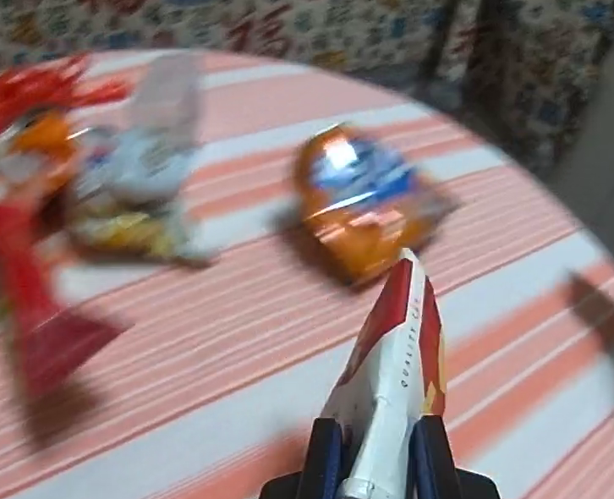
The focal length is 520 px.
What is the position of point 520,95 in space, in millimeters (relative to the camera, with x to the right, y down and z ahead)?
(384, -291, 884)

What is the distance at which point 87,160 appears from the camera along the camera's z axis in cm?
24.8

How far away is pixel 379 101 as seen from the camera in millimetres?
435

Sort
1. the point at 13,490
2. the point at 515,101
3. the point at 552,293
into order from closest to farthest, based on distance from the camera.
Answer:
the point at 13,490 → the point at 552,293 → the point at 515,101

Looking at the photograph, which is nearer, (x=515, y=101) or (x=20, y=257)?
(x=20, y=257)

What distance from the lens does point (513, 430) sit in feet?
0.700

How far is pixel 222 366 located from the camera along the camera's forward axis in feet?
0.726

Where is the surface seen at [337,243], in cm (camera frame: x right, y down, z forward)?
(1.5, -0.3, 25.0)

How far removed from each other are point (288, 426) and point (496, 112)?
0.919 m

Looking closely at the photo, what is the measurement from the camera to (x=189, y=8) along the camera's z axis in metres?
0.711

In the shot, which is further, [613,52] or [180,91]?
[613,52]

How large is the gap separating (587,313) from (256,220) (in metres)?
0.200

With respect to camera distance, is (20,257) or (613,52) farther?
(613,52)

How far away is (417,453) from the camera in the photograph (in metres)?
0.095

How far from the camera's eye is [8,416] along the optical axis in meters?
0.189

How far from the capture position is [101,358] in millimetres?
217

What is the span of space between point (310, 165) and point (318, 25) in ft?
2.182

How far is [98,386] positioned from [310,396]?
9.2 centimetres

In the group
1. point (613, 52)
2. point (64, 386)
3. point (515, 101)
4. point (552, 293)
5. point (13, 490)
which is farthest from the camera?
point (515, 101)

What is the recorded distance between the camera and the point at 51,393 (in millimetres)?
200

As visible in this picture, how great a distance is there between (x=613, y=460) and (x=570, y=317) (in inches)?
3.63

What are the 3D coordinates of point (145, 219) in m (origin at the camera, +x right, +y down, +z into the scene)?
(-0.080, -0.016, 0.252)

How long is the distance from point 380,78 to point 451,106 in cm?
14.9
